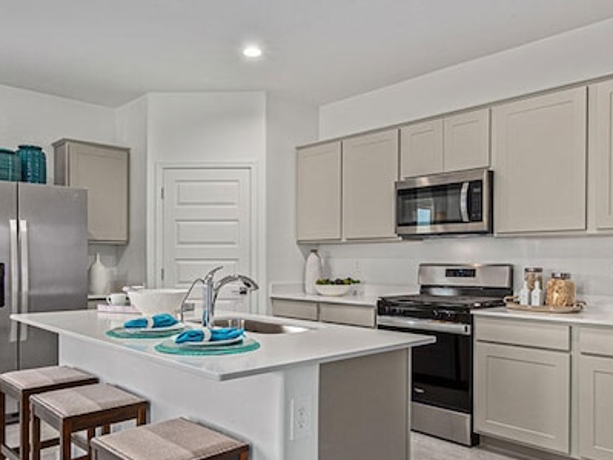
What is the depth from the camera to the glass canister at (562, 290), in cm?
348.4
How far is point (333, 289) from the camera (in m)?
4.824
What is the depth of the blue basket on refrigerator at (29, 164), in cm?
455.9
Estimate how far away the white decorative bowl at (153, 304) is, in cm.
252.9
